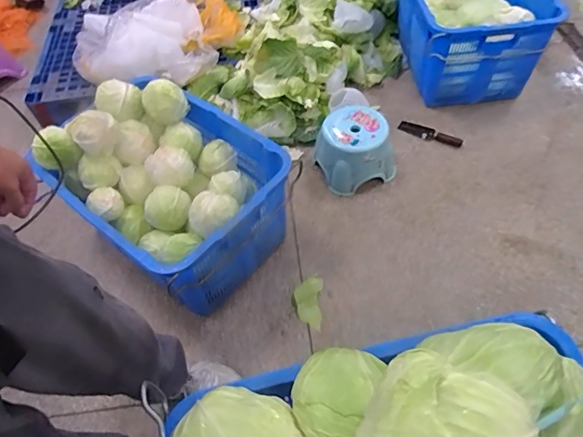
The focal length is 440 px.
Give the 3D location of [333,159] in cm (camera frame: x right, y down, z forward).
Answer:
(14.1, -19.9, 147.1)

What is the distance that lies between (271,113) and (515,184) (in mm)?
897

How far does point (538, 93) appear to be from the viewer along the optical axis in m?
1.734

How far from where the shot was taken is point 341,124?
1.471 metres

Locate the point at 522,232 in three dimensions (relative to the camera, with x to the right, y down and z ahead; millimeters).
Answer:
(741, 45, 1402)

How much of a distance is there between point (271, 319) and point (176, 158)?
0.538m

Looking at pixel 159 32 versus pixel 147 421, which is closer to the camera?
pixel 147 421

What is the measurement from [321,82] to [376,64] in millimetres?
312

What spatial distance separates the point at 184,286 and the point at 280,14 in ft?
3.984

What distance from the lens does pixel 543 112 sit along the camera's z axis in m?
1.694

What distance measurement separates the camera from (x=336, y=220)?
1.482 meters

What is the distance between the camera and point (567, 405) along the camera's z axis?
1.782ft

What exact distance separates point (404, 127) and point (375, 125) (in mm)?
293

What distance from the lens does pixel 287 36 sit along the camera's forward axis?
173.9cm

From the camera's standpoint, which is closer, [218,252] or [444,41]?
[218,252]

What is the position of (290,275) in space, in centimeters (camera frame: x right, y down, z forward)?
(-0.4, 18.0, 137.7)

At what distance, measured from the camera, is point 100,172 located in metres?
1.182

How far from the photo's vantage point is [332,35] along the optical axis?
1.750m

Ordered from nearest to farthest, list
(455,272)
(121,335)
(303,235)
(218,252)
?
(121,335), (218,252), (455,272), (303,235)

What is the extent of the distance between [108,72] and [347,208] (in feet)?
3.193

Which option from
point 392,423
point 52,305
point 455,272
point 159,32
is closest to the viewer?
point 392,423

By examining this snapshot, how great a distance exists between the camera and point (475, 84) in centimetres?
163.4

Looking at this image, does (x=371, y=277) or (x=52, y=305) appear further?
(x=371, y=277)
